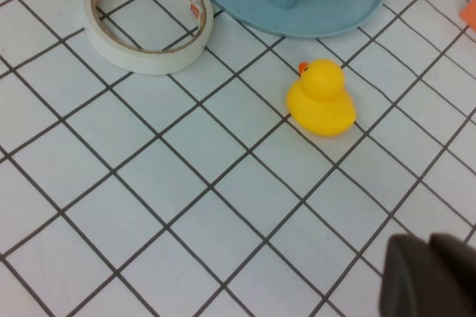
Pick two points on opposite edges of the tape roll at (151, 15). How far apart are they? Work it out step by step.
Actual span ≈ 9.0 cm
Edges: (85, 18), (213, 18)
Apparent span = 213 − 85 = 128 px
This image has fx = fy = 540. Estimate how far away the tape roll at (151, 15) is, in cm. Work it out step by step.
Distance from the camera = focal length × actual span / apparent span = 540 × 9.0 / 128 = 38.0 cm
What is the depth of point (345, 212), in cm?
35.7
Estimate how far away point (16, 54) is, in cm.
36.0
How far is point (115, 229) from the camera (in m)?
0.32
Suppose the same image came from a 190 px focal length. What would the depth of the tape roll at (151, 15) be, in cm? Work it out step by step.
Distance from the camera = focal length × actual span / apparent span = 190 × 9.0 / 128 = 13.4 cm
